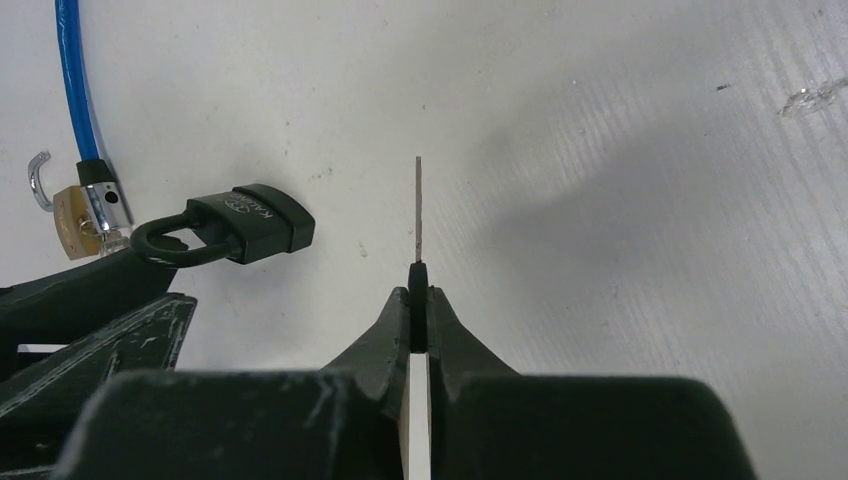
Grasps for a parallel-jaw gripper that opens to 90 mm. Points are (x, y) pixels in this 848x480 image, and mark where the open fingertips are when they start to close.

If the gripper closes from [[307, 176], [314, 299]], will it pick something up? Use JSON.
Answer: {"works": false, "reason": "misses"}

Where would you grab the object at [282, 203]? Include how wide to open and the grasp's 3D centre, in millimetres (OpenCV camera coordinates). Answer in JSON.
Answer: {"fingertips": [[202, 184], [298, 255]], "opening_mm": 85, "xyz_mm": [-103, -15, 251]}

